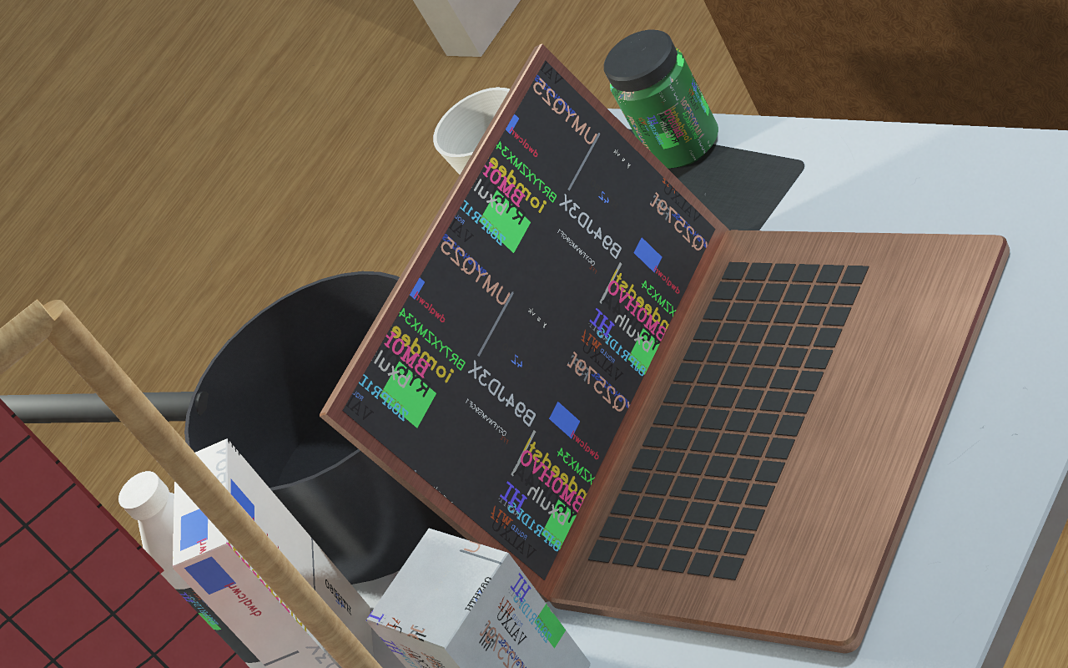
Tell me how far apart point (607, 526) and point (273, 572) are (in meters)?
0.316

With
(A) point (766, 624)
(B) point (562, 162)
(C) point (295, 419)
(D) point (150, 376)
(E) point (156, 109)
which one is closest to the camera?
(A) point (766, 624)

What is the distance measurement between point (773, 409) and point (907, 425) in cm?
9.7

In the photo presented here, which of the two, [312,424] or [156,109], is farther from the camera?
[156,109]

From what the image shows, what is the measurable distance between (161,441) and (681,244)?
1.779 feet

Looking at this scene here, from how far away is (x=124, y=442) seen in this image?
304.3 cm

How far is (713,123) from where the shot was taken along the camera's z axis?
1.539 metres

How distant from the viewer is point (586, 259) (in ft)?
4.474

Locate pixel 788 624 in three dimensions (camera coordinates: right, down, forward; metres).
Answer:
(0.154, 0.176, 1.192)

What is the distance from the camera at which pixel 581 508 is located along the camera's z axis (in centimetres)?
132.0

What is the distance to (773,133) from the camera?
1525mm

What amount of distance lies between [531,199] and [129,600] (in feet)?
1.492

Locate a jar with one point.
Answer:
(661, 98)

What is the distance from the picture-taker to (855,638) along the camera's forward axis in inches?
45.93

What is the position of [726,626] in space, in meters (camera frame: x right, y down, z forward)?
(0.118, 0.180, 1.212)

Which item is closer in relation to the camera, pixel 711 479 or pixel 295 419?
pixel 711 479

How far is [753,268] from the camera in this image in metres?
1.413

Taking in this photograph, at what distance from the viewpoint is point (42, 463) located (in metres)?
0.949
